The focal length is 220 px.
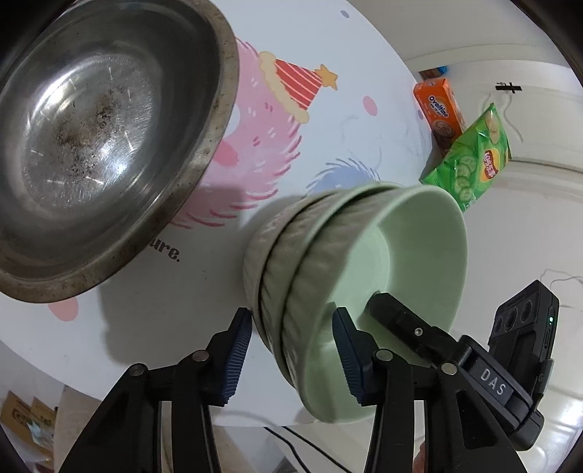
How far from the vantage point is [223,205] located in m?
0.146

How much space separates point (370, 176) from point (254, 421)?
295mm

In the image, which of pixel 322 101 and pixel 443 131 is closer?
pixel 322 101

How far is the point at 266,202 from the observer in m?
0.162

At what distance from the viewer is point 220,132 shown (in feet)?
0.271

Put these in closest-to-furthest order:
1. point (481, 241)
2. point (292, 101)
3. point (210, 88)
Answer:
point (210, 88) → point (292, 101) → point (481, 241)

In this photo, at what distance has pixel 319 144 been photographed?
0.176 metres

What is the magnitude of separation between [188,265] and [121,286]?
0.051 m

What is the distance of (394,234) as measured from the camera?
13.8cm

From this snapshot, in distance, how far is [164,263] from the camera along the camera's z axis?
13.1cm

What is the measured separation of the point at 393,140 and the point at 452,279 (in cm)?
19.4

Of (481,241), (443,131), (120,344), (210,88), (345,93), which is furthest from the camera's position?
(481,241)

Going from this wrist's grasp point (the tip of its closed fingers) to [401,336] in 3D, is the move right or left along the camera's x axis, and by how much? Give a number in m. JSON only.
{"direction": "right", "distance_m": 0.068}

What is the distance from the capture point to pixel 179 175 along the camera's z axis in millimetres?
79

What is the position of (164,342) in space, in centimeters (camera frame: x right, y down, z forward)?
(-9.5, 6.4, 13.8)

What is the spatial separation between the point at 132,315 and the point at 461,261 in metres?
0.216

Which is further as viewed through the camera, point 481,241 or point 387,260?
point 481,241

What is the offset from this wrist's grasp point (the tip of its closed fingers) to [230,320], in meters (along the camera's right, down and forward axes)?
(-0.048, 0.015, 0.034)

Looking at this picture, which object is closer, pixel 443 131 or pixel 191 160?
pixel 191 160

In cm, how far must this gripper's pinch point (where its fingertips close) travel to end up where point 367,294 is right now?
5.7

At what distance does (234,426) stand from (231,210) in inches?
8.94

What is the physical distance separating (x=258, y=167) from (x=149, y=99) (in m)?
0.095

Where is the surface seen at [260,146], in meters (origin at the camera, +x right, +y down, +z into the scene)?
(-0.024, -0.080, 0.150)

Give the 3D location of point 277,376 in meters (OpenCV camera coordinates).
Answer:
(-0.015, 0.120, 0.201)

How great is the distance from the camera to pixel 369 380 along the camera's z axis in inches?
2.58

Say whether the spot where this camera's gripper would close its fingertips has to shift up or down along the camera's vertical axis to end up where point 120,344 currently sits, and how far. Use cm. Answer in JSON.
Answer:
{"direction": "down", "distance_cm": 3.0}
